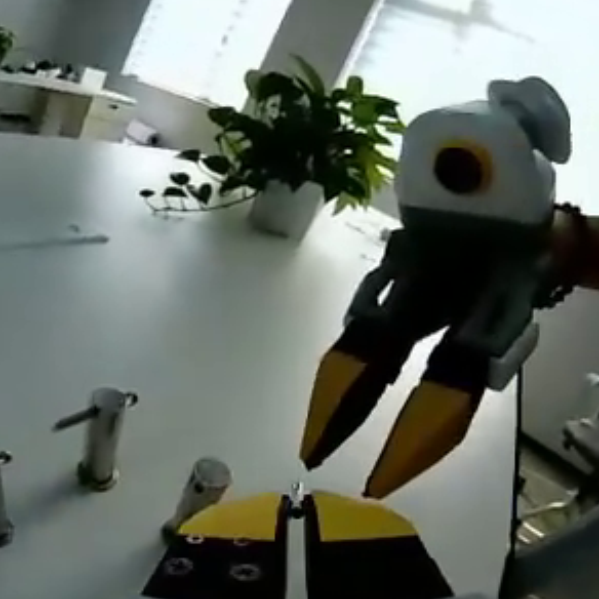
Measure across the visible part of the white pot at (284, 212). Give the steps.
Physical size: about 13.6 cm
Edges: (251, 211), (318, 211)
Apparent size = 318 - 251 = 67 px
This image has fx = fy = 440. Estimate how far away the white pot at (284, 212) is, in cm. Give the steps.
Distance from the camera = focal length * physical size / apparent size = 440 * 13.6 / 67 = 89.3 cm
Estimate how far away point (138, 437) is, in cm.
27.5
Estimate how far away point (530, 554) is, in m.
0.269
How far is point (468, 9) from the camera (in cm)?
205.9
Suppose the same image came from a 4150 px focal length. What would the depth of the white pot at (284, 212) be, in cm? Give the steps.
Distance from the camera = focal length * physical size / apparent size = 4150 * 13.6 / 67 = 842.4 cm
